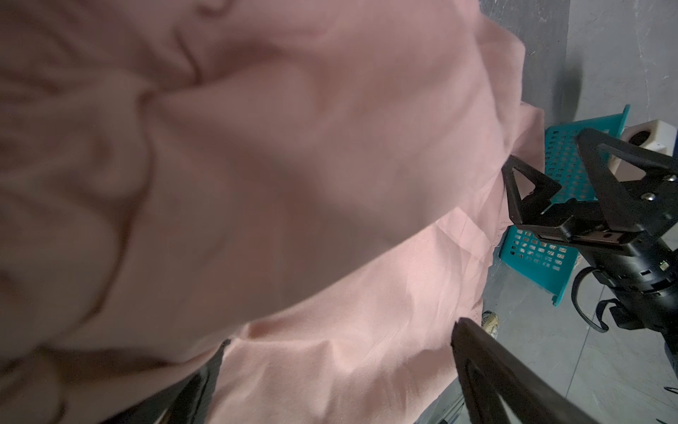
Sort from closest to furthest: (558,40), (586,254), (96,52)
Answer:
(96,52) → (586,254) → (558,40)

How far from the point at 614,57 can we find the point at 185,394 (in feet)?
2.450

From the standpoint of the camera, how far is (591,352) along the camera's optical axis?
559mm

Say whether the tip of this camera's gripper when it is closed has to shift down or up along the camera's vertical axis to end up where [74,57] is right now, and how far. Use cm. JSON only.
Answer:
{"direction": "up", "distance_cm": 8.2}

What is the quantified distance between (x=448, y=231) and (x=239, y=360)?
20.2 cm

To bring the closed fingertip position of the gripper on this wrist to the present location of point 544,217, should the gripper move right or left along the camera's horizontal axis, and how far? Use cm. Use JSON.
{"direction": "right", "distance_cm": 24.8}

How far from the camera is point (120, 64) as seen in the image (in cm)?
6.1

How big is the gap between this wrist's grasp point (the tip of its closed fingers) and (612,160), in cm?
29.1

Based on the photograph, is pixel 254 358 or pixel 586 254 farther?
pixel 586 254

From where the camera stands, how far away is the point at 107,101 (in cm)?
6.2

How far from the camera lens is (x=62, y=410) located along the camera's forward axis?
0.068 meters

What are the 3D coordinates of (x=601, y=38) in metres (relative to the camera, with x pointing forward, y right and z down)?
(0.424, 0.473, -0.274)

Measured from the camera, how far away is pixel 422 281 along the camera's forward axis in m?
0.200

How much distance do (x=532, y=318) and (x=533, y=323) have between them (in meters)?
0.011

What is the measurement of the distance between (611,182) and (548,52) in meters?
0.276

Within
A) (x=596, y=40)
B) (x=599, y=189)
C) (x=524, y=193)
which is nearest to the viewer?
(x=599, y=189)

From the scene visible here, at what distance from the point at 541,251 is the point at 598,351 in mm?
360

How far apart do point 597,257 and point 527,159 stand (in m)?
0.131

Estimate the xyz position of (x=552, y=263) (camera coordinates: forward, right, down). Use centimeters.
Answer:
(41.3, 37.5, 9.9)

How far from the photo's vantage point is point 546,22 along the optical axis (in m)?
0.312

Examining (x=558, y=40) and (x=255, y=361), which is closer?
(x=255, y=361)

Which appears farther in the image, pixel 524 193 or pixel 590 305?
pixel 590 305

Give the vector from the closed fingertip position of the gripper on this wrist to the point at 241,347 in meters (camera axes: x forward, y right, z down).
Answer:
(0.025, -0.048, 0.017)

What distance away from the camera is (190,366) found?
7.6 centimetres

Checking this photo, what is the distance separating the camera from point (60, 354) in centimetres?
6.9

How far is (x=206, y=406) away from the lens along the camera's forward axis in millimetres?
84

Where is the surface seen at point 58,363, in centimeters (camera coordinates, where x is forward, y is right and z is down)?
(6.8, -8.1, 4.3)
